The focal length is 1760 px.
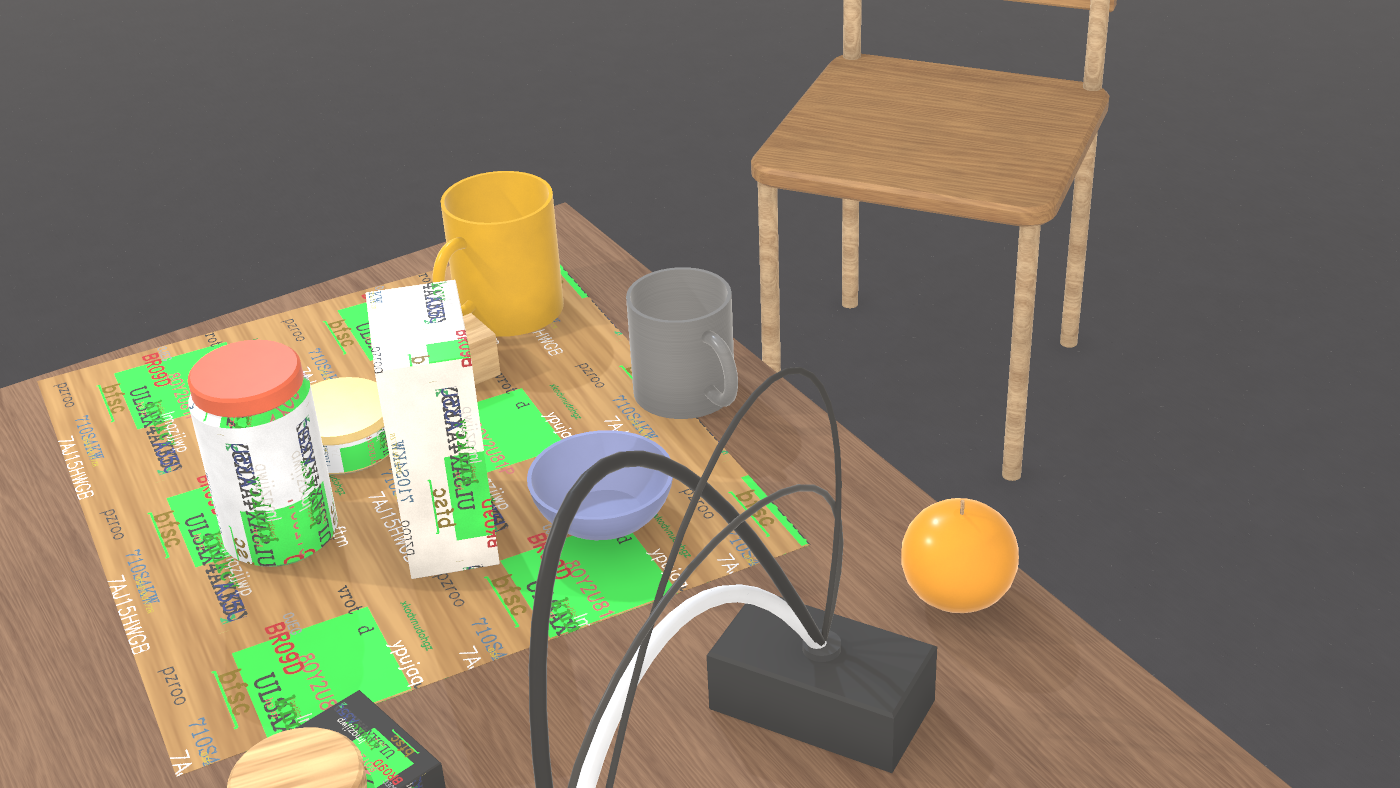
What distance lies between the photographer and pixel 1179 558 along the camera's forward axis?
2.461m

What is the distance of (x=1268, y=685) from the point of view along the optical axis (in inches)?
88.64

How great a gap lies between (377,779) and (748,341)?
199.0 cm

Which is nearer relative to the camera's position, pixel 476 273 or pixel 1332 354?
pixel 476 273

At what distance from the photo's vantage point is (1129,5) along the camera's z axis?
405.0cm

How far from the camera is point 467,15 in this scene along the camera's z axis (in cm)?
416.5

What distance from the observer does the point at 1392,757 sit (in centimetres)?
214.3

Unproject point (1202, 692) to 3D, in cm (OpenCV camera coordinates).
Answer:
(64.0, 38.0, 224.6)

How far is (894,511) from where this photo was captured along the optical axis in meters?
1.239

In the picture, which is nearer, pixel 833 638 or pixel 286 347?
pixel 833 638

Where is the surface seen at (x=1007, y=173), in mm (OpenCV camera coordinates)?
(426, -305, 2441)

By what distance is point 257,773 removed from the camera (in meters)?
0.859

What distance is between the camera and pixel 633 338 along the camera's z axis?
1.325m

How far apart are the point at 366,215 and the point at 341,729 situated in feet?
7.974

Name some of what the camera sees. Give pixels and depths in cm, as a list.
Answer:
- mug (502, 254): 140.3 cm
- jar (262, 452): 115.6 cm

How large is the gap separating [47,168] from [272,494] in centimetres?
269.0

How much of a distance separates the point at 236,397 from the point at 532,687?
1.369ft

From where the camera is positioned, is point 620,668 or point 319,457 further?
point 319,457
